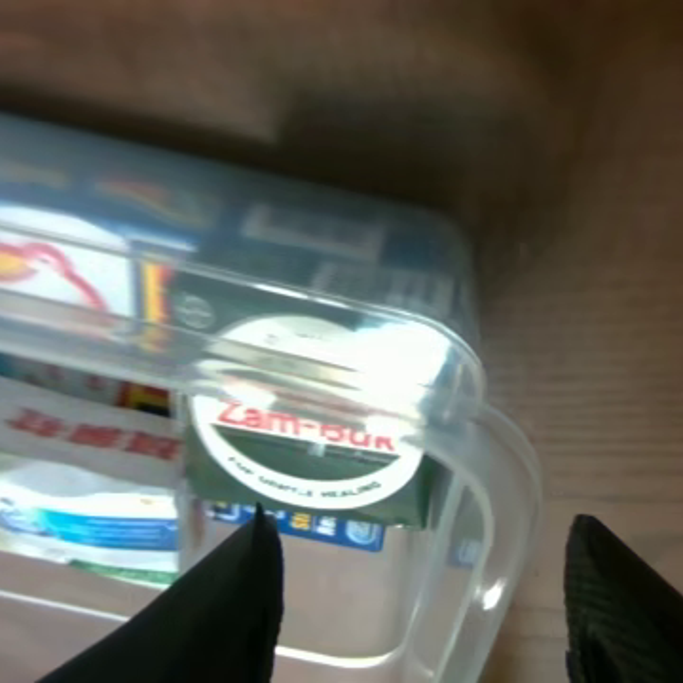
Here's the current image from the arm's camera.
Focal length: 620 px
### How much more must the gripper move forward for its fingers to be level with the tin @ (296, 446) (inches)?
2.1 inches

### sideways move needed to align with the tin @ (296, 446) (inches)?
1.2 inches to the left

